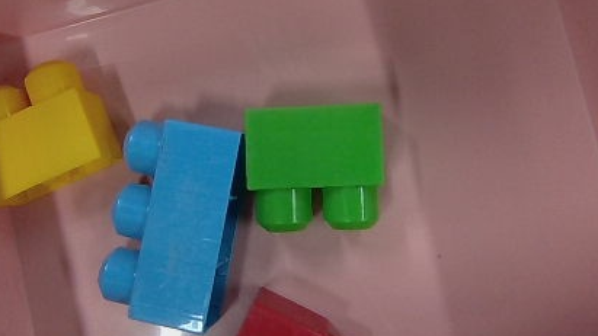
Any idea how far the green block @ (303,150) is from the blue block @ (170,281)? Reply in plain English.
Around 87 millimetres.

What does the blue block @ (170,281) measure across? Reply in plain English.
I'd estimate 59 millimetres.

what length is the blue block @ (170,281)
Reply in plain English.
I'd put the blue block @ (170,281) at 94 millimetres.

